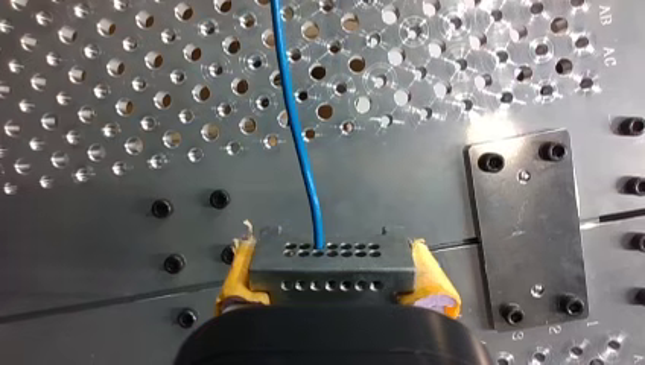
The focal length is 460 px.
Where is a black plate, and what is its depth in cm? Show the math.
Position in the image: (528, 228)
Opposite edges: (515, 135), (541, 325)
Size in pixels = √((541 − 515)² + (325 − 135)²) = 192 px
Physical size ≈ 10.0 cm
Depth = focal length × physical size / size in pixels = 460 × 10.0 / 192 = 24.0 cm
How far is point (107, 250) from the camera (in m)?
0.245
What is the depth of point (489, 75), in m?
0.228
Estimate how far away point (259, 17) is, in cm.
22.7
